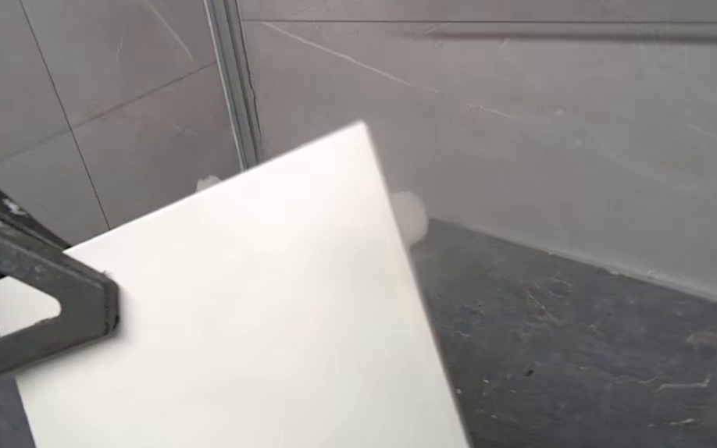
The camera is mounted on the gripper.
estimated depth of the spot at (587, 392):
18.4 in
farther from lens, the spot at (41, 424) or the spot at (391, 116):
the spot at (391, 116)
distant one of the spot at (472, 300), the spot at (404, 387):
the spot at (472, 300)
